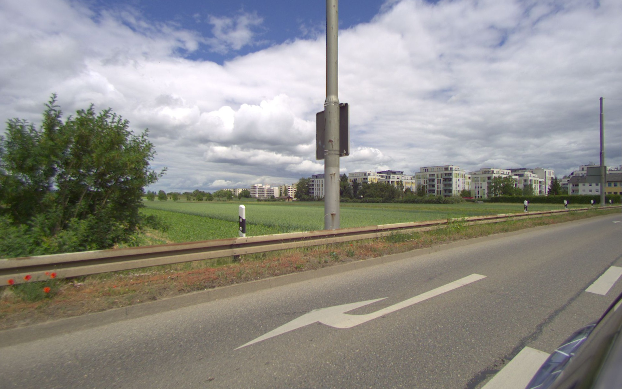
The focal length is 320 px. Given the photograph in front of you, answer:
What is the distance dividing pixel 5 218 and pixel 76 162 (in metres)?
1.09

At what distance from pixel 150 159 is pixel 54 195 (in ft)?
4.40

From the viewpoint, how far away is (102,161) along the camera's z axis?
4.30 metres

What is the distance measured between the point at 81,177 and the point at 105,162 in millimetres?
541

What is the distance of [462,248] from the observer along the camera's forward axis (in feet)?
28.5

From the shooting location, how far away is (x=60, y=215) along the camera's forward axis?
428 cm

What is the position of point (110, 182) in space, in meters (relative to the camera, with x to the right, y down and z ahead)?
(-3.03, -0.12, 4.98)

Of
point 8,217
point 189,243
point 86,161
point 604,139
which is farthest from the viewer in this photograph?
point 604,139

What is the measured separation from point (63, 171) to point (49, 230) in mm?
857

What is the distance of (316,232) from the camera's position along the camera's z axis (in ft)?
22.3

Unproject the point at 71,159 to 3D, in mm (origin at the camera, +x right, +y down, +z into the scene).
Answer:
(-3370, -426, 4601)

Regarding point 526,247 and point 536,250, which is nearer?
point 536,250

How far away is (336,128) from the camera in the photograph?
7733 mm

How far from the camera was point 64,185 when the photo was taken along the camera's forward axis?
15.7 feet

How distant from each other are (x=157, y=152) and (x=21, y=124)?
66.8 inches

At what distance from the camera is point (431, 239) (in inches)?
339

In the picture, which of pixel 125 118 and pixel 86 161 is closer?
pixel 86 161

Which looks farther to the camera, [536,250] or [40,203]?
[536,250]

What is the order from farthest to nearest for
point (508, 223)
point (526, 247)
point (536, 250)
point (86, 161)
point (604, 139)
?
1. point (604, 139)
2. point (508, 223)
3. point (526, 247)
4. point (536, 250)
5. point (86, 161)

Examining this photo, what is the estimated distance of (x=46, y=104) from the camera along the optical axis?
4.11 meters

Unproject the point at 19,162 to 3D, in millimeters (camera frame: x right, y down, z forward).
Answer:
(-3806, -359, 4264)

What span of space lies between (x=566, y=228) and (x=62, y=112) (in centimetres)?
1818

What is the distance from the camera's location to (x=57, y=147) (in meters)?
4.40
